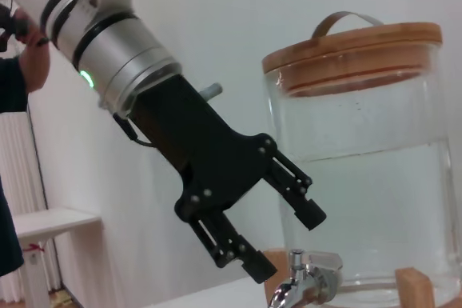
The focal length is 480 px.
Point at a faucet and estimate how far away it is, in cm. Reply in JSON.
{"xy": [313, 282], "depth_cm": 38.7}
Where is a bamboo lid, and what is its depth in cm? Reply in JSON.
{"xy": [377, 55], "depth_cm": 36.6}
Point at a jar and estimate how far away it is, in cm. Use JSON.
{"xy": [357, 106], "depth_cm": 37.6}
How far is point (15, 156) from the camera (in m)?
2.850
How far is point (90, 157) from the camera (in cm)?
194.3
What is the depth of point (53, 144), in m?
2.548
